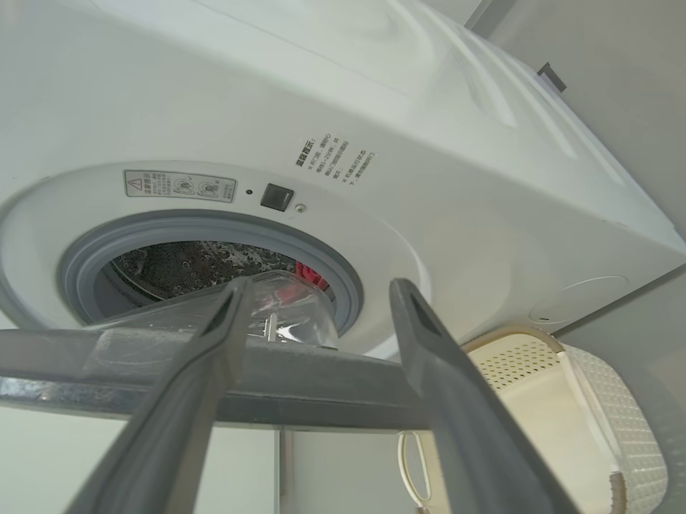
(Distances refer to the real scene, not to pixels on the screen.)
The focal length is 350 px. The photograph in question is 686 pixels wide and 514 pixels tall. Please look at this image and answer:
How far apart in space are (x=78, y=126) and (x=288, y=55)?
0.407 feet

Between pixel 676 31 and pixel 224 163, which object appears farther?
pixel 676 31

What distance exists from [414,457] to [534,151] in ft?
1.487

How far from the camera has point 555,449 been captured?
0.439m

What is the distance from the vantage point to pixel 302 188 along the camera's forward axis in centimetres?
24.9

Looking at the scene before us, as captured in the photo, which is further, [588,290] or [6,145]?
[588,290]

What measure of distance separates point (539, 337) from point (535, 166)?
7.70 inches

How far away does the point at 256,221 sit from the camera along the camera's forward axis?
27.4 cm

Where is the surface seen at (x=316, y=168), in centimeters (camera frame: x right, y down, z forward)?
(-1.7, -5.6, 22.6)

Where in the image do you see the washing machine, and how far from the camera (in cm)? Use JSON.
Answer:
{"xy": [424, 143], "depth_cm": 22.3}

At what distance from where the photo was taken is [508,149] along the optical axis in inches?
10.97

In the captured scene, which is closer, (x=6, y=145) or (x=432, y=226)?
(x=6, y=145)

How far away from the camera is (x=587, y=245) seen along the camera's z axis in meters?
0.313

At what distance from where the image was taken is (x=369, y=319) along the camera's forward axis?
15.73 inches

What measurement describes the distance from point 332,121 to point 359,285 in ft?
0.604

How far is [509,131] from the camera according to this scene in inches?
12.34

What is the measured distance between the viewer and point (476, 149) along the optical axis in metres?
0.246

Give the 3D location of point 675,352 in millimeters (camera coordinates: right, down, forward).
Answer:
(351, 101, 381)
